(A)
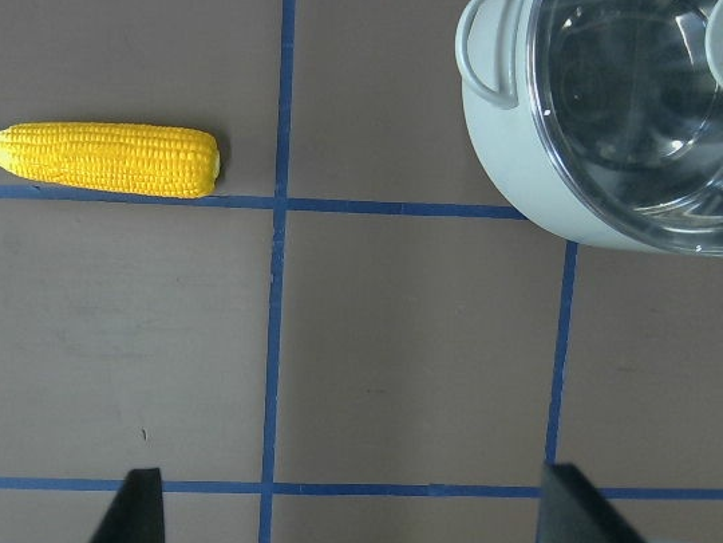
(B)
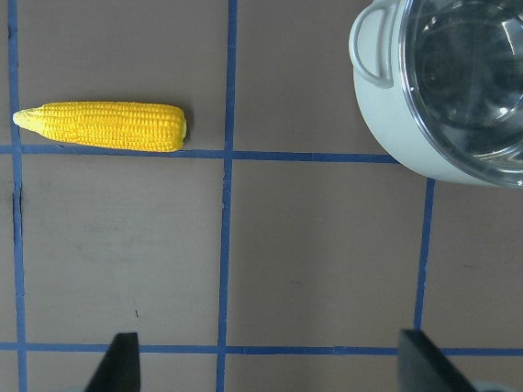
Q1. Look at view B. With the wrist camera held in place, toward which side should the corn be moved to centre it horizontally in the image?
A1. Right

